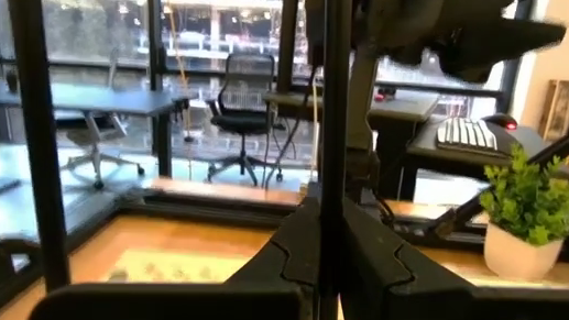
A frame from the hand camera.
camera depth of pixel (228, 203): 2.1 feet.
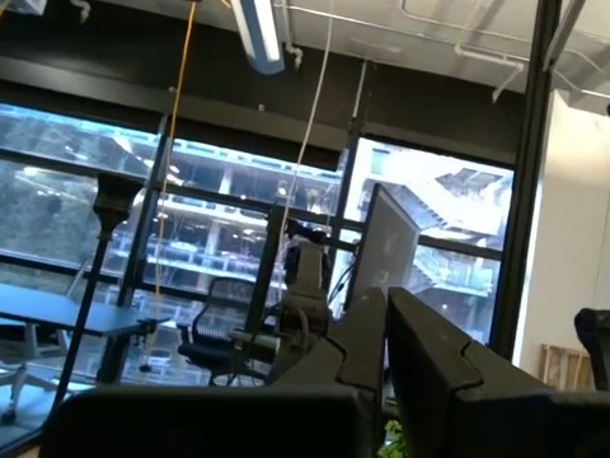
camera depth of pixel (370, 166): 11.8 feet.
